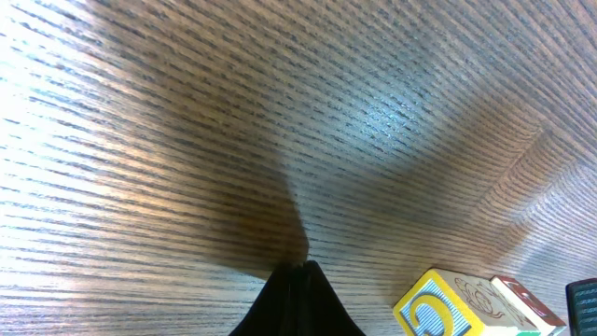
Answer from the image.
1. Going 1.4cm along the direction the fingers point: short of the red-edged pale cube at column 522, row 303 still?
yes
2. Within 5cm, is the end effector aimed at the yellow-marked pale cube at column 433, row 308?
no
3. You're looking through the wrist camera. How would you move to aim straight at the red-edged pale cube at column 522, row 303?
That's 10.7cm right and 4.8cm down.
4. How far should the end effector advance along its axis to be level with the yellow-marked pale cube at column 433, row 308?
Something like 1.4cm.
